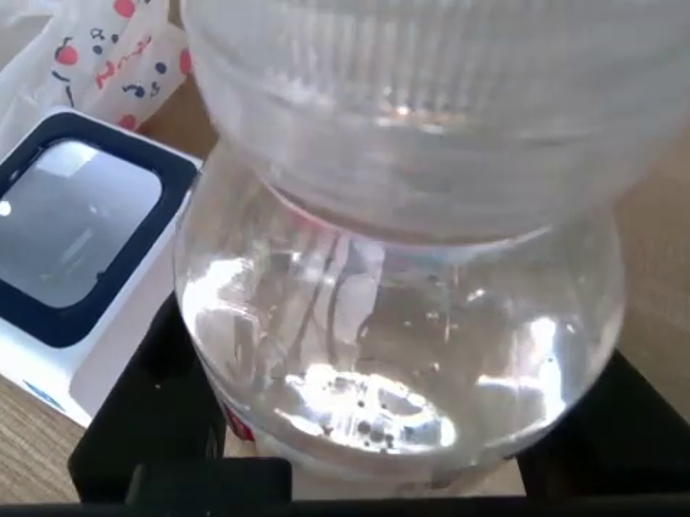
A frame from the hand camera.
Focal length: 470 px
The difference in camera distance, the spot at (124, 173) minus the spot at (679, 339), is -41 millimetres.
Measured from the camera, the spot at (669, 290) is 231 millimetres away.
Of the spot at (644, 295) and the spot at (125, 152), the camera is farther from the spot at (644, 295).
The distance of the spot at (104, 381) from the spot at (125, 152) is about 91 millimetres.
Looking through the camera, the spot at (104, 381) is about 159 millimetres away.
